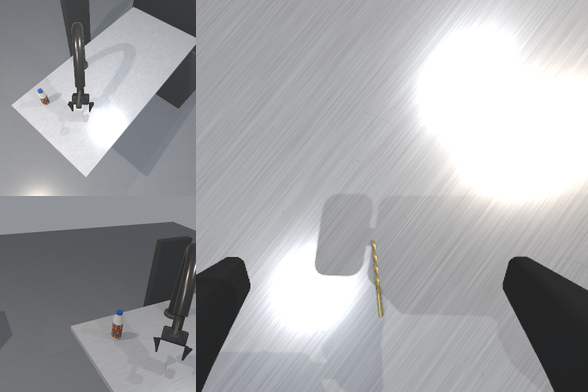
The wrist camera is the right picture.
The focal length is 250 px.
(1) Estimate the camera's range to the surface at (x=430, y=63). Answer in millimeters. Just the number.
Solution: 194
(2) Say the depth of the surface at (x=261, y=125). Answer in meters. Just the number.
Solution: 0.182
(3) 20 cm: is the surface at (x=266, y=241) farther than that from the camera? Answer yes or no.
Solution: No.
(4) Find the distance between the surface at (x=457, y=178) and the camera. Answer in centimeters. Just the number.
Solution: 18.5
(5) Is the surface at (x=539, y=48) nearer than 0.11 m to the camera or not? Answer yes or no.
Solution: No.
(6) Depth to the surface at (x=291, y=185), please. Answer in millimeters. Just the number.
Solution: 178
